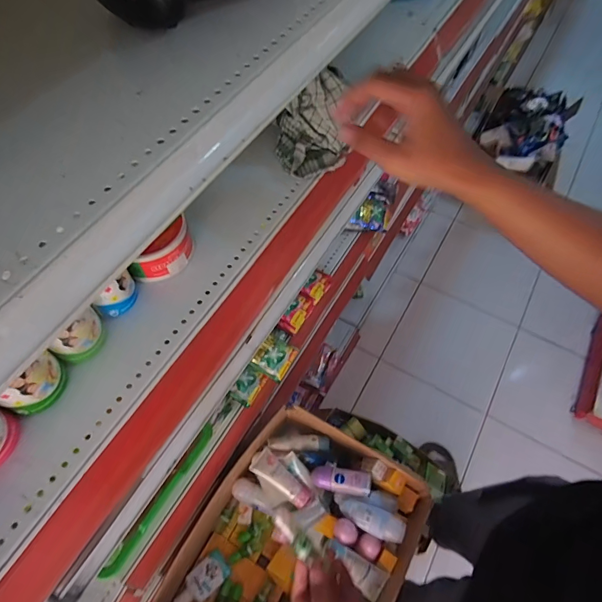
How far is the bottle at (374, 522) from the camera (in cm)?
65.1
